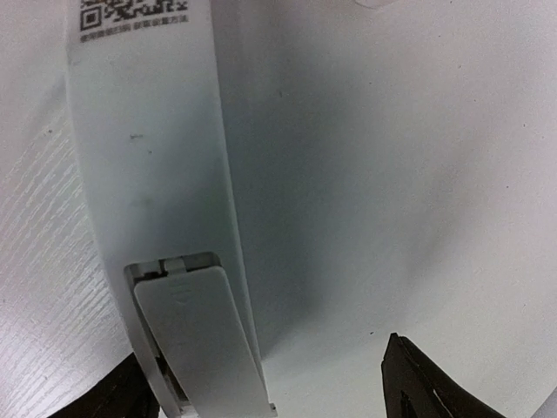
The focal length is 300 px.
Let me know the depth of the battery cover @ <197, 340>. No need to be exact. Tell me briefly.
0.07 m.
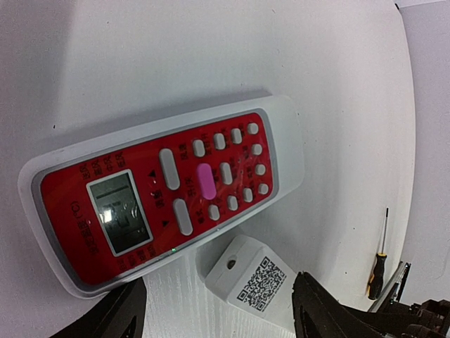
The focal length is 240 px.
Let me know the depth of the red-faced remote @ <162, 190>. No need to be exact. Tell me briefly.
0.08 m.
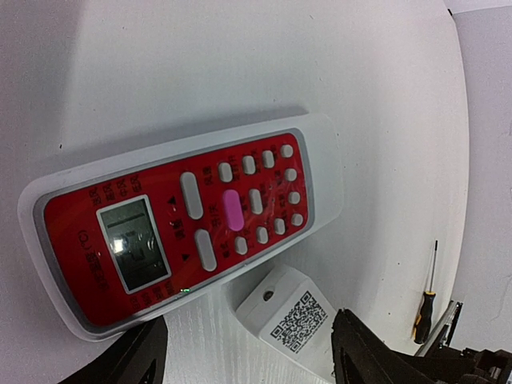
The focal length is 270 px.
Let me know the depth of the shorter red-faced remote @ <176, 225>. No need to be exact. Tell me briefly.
0.08 m.
